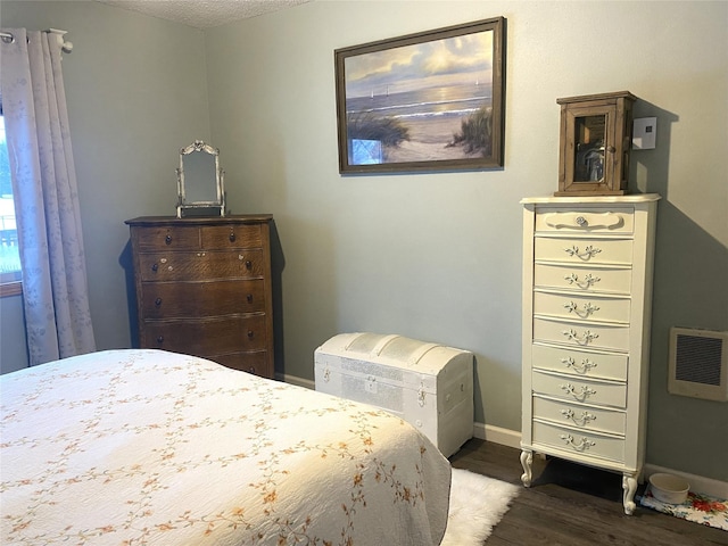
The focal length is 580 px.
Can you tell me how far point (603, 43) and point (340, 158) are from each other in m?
1.47

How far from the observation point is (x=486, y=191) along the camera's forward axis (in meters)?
2.85

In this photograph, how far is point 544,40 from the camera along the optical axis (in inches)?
102

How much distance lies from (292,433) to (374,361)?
1543mm

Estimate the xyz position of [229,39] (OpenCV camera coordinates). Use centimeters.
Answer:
(-87, -150, 370)

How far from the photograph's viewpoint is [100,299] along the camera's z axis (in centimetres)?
338

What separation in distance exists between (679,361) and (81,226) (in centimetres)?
302

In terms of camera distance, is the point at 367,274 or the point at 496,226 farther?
the point at 367,274

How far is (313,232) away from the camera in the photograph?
140 inches

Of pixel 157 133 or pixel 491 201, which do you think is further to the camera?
pixel 157 133

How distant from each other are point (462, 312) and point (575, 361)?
0.76 meters

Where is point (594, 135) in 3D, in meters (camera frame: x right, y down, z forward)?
(0.93, -0.56, 2.34)

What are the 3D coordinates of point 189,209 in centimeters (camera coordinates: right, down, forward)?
(-109, -39, 359)

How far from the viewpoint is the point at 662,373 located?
2.48m

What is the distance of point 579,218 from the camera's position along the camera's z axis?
88.7 inches

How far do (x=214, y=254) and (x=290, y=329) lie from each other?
2.61 feet

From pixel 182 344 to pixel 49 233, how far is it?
0.89 metres

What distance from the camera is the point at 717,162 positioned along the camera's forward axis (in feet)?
7.45

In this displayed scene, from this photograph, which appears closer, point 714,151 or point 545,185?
point 714,151

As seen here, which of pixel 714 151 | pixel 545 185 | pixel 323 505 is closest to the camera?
pixel 323 505

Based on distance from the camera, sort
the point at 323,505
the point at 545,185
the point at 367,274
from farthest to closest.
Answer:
the point at 367,274 → the point at 545,185 → the point at 323,505

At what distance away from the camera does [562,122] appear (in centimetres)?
234

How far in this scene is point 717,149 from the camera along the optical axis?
2264 millimetres
